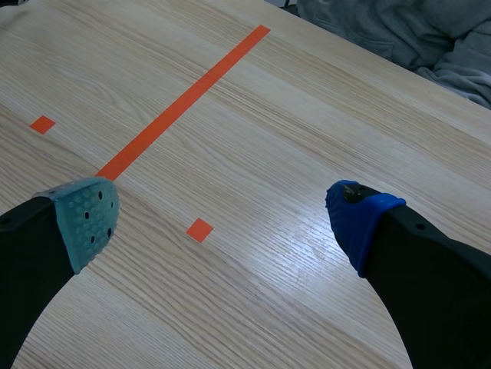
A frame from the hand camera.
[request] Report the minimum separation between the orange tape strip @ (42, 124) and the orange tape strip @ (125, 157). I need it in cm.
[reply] ~8.3 centimetres
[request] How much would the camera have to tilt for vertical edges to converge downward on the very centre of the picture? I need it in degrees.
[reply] ~29 degrees
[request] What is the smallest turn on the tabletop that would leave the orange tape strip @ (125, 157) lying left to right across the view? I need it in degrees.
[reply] ~58 degrees
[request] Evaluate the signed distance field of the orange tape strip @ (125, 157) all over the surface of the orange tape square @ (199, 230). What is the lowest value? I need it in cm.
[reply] ~9.9 centimetres
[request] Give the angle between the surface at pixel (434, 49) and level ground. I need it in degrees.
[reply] ~52 degrees
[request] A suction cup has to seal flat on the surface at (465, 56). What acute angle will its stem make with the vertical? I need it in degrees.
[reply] ~81 degrees
